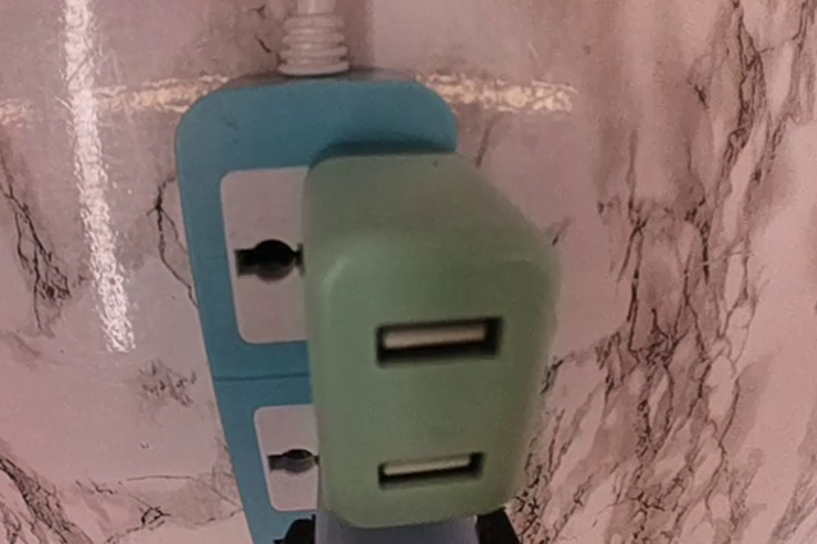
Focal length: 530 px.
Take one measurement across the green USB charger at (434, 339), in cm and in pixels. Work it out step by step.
Real size ≈ 2.4 cm
Opposite edges: (309, 342), (548, 337)
Apparent size = √((548 - 309)² + (342 - 337)²) = 239 px
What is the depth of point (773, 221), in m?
0.139
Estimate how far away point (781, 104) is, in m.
0.122
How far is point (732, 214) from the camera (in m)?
0.136
